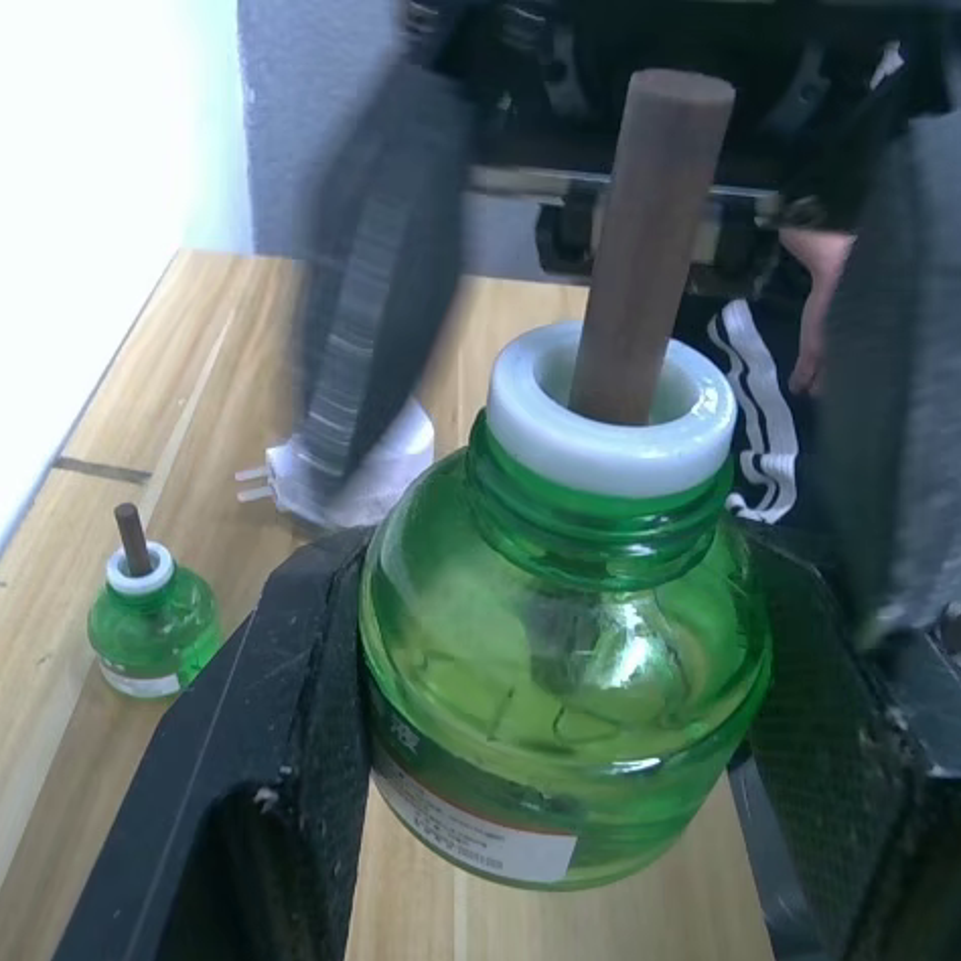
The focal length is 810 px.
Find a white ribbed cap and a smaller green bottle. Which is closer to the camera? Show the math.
White ribbed cap: pixel (663, 457), depth ≈ 6.4 cm
Smaller green bottle: pixel (155, 627), depth ≈ 25.6 cm
Comparison: 6.4 < 25.6
Answer: white ribbed cap
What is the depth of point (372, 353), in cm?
8.4
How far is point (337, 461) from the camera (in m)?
0.082
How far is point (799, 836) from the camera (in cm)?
7.4
